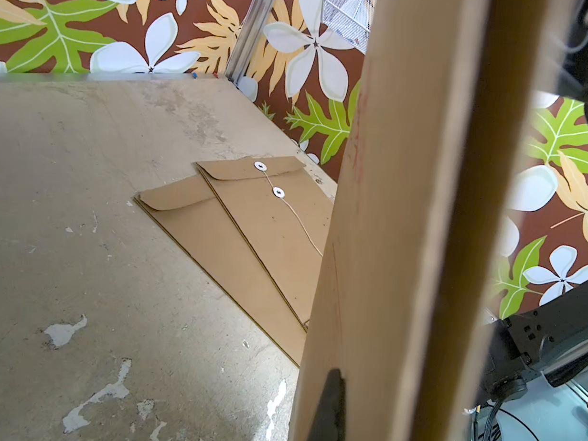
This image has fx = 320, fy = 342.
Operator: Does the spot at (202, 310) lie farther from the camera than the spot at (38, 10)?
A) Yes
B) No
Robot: B
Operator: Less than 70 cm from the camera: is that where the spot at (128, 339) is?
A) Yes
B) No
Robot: A
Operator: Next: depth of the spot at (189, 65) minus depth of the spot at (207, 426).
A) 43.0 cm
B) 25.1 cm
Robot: A
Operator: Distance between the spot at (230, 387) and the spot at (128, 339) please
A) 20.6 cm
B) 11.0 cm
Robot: B
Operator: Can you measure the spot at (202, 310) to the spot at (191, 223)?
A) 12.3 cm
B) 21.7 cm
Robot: A
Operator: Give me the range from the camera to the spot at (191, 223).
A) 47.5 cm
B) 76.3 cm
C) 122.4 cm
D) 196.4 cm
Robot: A
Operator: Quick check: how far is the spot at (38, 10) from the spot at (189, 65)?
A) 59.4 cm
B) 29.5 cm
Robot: B
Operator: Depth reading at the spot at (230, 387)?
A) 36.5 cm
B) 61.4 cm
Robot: A
